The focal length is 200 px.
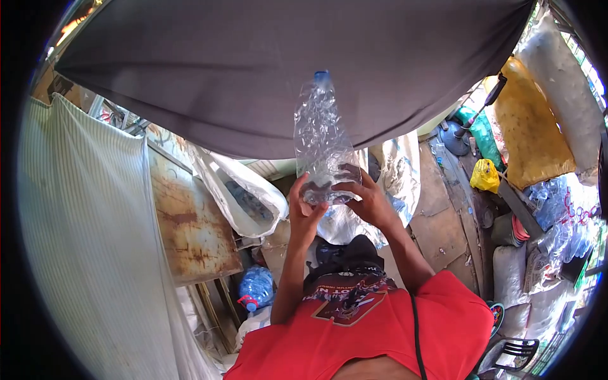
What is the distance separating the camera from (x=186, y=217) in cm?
83.1

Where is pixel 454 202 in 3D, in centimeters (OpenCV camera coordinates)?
(124.6, 22.8, 143.9)

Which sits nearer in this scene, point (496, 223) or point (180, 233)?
point (180, 233)

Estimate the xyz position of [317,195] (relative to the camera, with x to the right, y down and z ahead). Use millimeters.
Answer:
(1, 37, 390)

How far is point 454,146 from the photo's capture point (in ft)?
5.14

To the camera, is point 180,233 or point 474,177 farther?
point 474,177

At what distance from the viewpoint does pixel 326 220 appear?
1215mm

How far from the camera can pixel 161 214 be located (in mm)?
638

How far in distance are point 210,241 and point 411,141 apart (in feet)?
4.21

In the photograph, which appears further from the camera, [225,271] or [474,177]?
[474,177]

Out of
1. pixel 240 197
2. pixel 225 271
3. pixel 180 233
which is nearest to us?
pixel 180 233

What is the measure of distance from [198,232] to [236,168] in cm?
42.1

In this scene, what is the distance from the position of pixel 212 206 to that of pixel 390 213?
3.828 ft

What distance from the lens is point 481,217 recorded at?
1307 mm

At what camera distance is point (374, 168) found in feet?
4.47

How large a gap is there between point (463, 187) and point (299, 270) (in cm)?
183.9

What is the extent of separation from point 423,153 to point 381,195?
1.54m

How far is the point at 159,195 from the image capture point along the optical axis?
0.64 meters

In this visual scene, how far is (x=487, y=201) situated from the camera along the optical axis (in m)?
1.40

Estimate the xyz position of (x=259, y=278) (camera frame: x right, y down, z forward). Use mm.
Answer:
(-397, 707, 1179)

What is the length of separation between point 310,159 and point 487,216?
74.36 inches

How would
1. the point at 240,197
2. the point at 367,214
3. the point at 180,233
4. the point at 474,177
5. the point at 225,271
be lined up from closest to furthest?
1. the point at 367,214
2. the point at 180,233
3. the point at 225,271
4. the point at 240,197
5. the point at 474,177

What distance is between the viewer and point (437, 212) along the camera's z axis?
1.41 m
